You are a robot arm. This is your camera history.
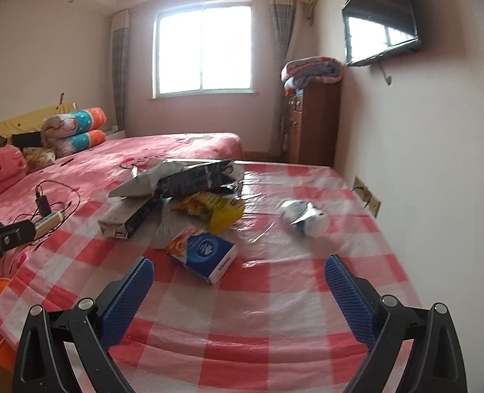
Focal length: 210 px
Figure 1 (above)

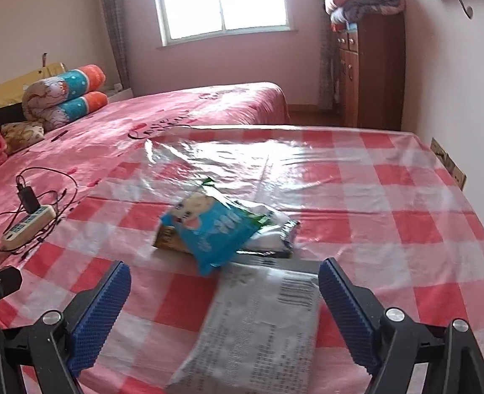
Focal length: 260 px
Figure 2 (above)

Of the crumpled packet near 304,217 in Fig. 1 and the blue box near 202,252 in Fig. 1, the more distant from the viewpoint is the crumpled packet.
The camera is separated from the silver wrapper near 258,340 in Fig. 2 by 157 millimetres.
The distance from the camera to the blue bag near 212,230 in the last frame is 222 millimetres.
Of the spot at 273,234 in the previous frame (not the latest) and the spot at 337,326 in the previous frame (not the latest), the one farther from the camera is the spot at 273,234 in the previous frame (not the latest).
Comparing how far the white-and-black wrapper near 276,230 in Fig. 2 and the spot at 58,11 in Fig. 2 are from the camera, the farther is the spot at 58,11 in Fig. 2.
